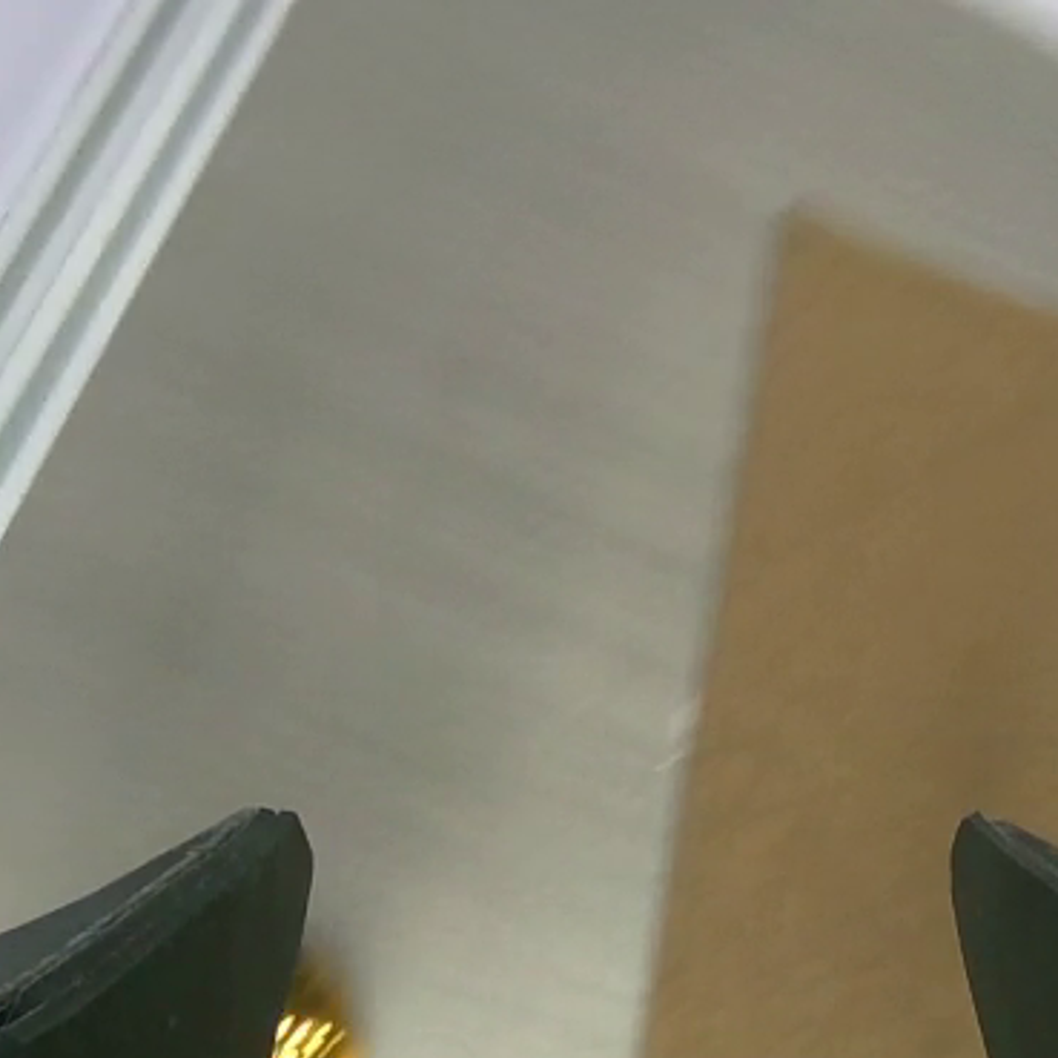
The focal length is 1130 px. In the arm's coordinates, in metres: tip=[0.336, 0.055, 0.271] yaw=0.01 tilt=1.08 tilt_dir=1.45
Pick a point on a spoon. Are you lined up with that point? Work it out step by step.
Spoon: at (316, 1047)
Spot straight below the gripper: (465, 876)
Offset right in the picture ~ -0.049 m
Offset up in the picture ~ -0.056 m
Picture right, in the arm's axes = (cos(yaw), sin(yaw)) = (cos(0.01), sin(0.01)) = (1.000, 0.010)
Picture up, in the arm's axes = (-sin(yaw), cos(yaw)) = (-0.010, 1.000)
Move = offset right * picture right + offset up * picture up = -0.049 * (1.000, 0.010) + (-0.056) * (-0.010, 1.000) = (-0.048, -0.056) m
New position = tip + move = (0.336, 0.055) + (-0.048, -0.056) = (0.288, -0.001) m
Length of the move = sqrt((-0.048)**2 + (-0.056)**2) = 0.074 m
Lined up (within 0.02 m)? 0.074 >= 0.02, so no
